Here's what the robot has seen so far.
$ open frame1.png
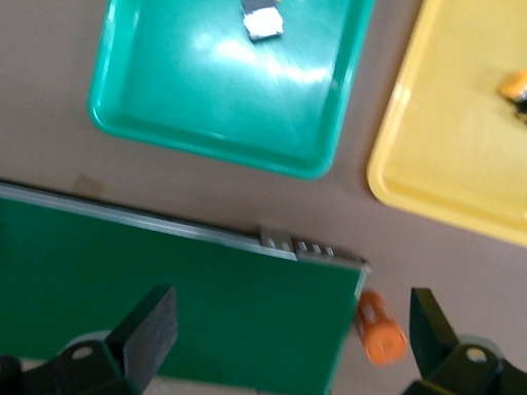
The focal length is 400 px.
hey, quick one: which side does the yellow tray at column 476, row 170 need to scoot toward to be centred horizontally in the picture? left
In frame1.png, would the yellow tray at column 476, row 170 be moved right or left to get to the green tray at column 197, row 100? left
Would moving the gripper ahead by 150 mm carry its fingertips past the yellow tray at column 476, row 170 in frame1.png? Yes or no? no
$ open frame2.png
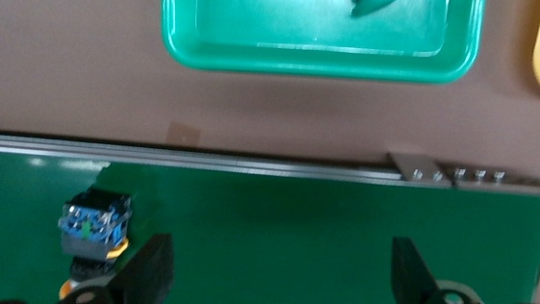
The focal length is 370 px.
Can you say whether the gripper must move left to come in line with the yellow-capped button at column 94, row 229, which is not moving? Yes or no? yes
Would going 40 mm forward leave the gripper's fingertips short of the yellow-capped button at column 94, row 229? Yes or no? yes
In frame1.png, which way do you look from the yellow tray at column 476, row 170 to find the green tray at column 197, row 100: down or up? up
